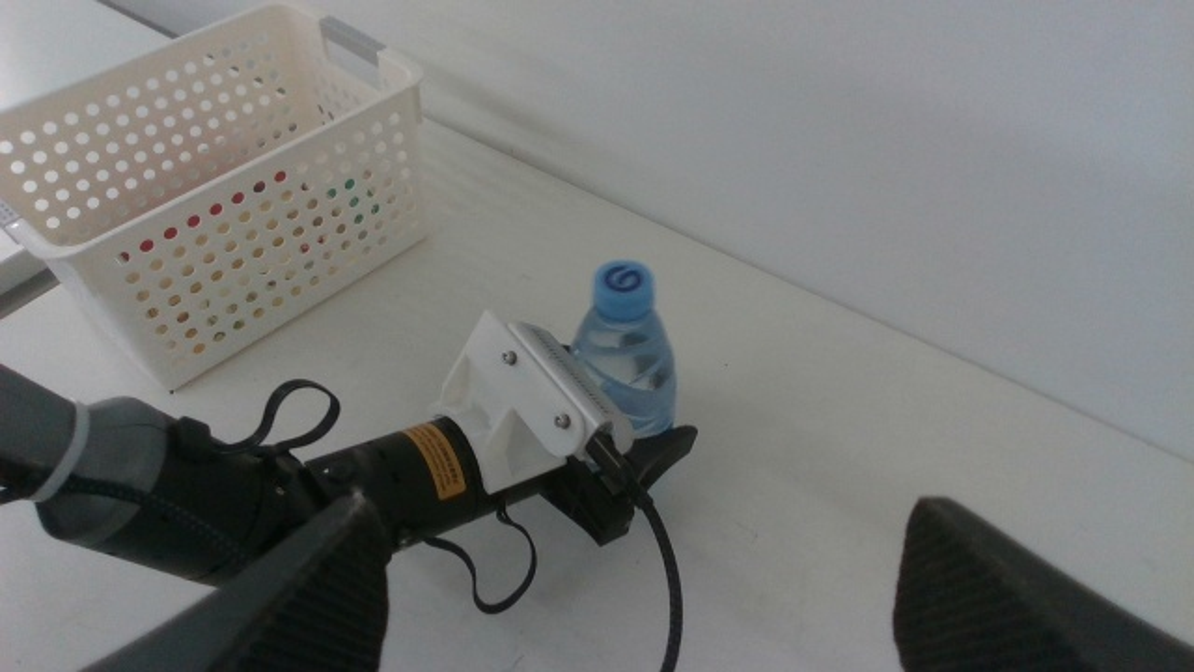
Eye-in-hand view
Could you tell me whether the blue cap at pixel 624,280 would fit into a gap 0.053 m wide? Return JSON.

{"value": true}

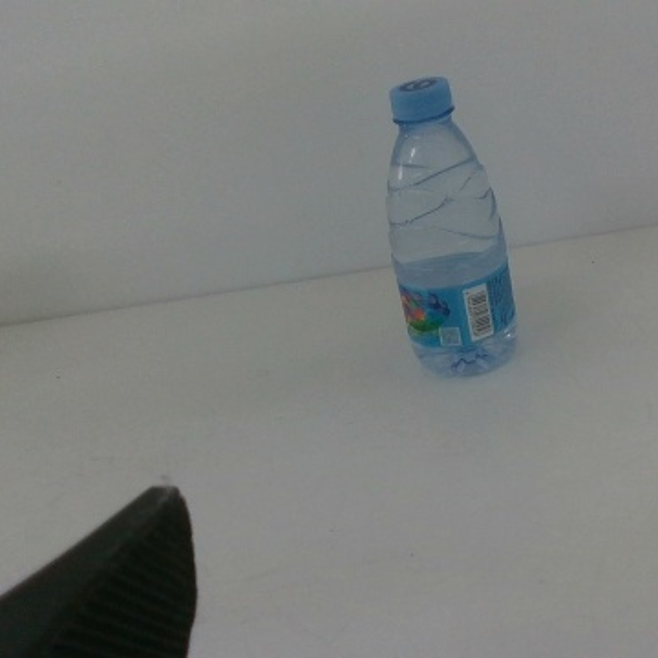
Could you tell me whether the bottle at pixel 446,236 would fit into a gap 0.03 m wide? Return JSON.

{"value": false}

